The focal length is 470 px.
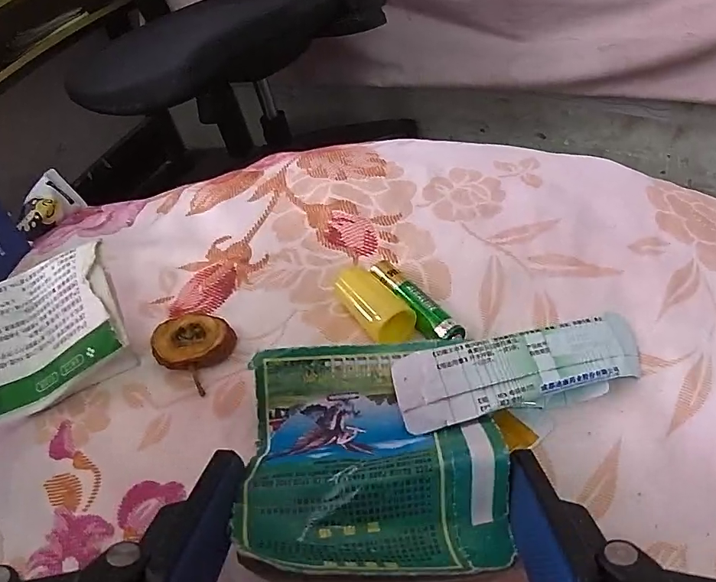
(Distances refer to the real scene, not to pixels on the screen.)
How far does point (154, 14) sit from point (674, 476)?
1073mm

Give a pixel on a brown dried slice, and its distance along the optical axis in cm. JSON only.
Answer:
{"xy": [190, 340], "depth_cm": 15.5}

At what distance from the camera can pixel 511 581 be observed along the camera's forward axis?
91 millimetres

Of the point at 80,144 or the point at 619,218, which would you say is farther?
the point at 80,144

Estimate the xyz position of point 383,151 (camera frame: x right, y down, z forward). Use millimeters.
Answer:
(12, -70, 228)

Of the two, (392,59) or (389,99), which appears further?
(389,99)

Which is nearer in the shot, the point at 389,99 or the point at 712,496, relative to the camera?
the point at 712,496

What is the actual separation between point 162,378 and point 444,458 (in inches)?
3.89

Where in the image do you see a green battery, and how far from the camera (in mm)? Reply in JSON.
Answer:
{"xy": [419, 310], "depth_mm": 155}

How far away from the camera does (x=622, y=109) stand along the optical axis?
822 mm

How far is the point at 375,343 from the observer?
142 mm

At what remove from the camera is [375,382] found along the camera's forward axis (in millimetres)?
131

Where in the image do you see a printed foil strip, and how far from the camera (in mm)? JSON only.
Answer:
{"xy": [519, 373], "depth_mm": 128}

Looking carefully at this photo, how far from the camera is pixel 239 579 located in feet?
0.313

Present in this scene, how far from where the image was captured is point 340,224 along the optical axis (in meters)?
0.197

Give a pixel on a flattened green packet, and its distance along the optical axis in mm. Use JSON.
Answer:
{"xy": [377, 492], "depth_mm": 100}

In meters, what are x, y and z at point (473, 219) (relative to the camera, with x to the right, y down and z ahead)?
(0.046, -0.029, 0.184)

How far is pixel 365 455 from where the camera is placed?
11.0 centimetres

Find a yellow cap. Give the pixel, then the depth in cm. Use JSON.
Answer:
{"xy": [373, 308], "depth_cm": 15.7}

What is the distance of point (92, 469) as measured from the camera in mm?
120

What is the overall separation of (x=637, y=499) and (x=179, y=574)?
4.43 inches

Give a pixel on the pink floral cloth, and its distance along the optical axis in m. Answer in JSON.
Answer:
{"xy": [645, 239], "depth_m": 0.161}

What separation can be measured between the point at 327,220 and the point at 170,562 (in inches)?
6.07
